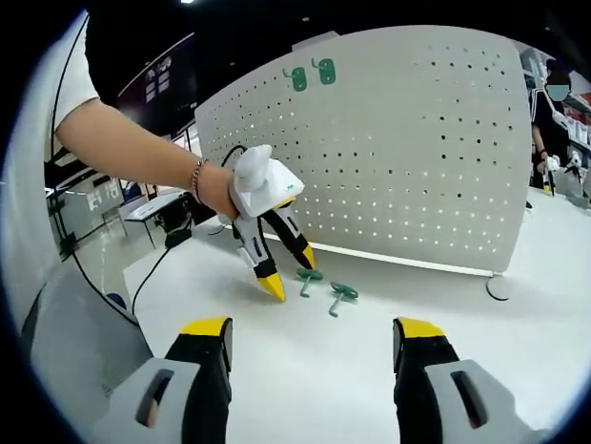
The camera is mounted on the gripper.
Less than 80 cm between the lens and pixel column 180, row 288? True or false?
True.
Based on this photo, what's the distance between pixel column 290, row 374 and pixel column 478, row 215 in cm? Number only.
31.4
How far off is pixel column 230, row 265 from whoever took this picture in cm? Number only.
39.6
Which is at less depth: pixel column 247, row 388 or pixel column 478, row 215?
pixel column 247, row 388
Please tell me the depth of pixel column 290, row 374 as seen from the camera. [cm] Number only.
16.9
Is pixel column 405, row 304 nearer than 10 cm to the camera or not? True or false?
False.
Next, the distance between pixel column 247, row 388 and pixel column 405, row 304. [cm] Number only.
22.2
